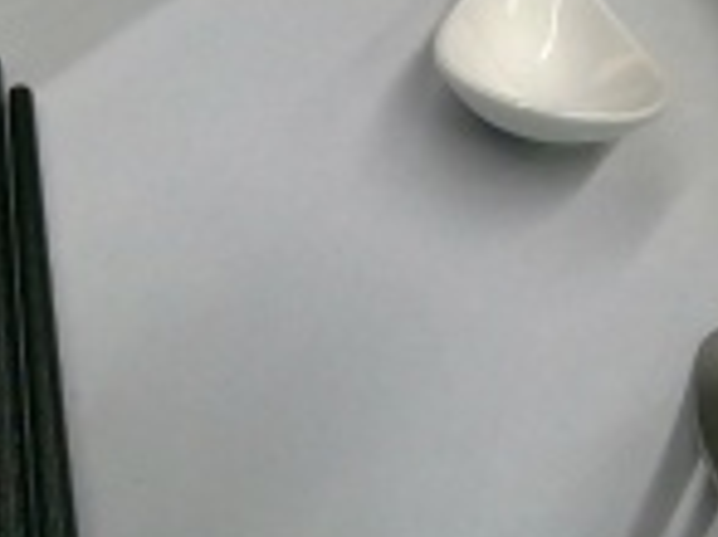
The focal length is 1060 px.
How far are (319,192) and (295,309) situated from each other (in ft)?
0.087

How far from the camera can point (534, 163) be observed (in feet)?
0.640

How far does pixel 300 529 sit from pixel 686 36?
0.461 ft

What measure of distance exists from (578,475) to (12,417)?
0.268 ft

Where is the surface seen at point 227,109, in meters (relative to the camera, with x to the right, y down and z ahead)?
(-0.025, -0.030, 0.197)

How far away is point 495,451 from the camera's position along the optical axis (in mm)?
155

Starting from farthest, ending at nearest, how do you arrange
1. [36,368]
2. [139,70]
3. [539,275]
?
1. [139,70]
2. [539,275]
3. [36,368]

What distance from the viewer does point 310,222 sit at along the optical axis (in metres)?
0.181

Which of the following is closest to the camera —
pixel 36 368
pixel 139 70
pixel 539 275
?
pixel 36 368

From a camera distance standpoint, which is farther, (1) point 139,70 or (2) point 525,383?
(1) point 139,70

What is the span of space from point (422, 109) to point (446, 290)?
0.145 feet

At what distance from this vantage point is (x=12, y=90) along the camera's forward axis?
0.193 meters

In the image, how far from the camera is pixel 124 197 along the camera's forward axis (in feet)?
0.592

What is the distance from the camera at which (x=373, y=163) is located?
191 millimetres

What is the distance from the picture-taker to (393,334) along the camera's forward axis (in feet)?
0.549

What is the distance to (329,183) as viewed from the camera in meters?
0.187

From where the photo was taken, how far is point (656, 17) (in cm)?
22.8

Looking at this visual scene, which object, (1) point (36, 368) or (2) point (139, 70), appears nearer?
(1) point (36, 368)

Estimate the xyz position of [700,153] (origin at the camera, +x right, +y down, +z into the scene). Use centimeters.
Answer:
(6.5, -2.2, 20.1)

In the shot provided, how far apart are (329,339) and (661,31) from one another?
11.0cm

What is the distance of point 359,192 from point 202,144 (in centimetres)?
3.0

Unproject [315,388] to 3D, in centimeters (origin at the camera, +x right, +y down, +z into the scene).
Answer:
(-0.7, 1.8, 15.9)
